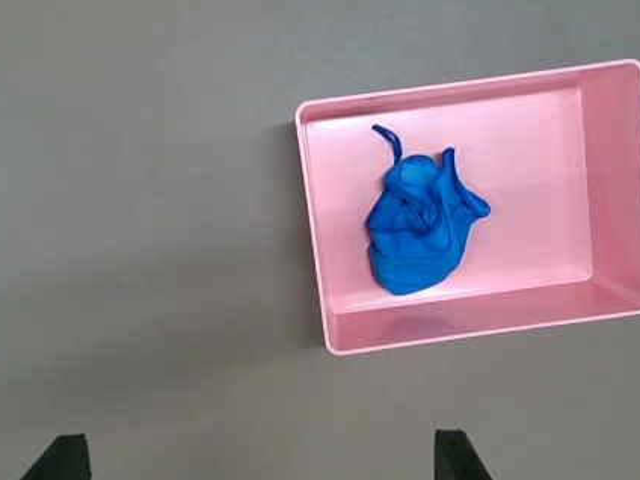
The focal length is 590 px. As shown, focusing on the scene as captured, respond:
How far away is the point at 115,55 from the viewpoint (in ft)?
1.965

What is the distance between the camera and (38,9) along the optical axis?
588 mm

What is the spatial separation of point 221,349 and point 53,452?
526 mm

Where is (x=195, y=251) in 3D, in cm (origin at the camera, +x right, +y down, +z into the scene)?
(-13.7, 1.2, 63.6)

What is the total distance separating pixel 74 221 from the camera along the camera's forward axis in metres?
0.625

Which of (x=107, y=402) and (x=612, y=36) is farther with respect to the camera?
(x=107, y=402)

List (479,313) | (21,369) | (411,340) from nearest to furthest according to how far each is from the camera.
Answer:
(411,340)
(479,313)
(21,369)

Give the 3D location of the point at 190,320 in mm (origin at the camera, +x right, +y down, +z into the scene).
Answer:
(-144, 90, 649)

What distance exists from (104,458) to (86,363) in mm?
117

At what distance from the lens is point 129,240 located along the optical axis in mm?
631

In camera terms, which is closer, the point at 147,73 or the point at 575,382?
the point at 147,73

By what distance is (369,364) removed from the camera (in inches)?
26.20

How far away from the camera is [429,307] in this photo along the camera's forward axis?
645mm

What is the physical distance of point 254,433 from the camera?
674 mm

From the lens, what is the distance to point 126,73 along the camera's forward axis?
23.73 inches

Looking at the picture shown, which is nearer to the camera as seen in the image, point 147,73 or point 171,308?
point 147,73

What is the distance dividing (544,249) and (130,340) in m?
0.471

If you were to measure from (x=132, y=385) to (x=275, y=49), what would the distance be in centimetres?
40.5

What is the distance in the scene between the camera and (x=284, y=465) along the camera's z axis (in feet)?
2.235

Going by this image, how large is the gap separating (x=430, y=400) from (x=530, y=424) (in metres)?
0.121

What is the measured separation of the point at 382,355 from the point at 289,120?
0.281 metres

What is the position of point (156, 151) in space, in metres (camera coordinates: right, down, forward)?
(-0.175, -0.094, 0.617)

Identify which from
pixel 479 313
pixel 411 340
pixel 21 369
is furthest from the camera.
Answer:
pixel 21 369
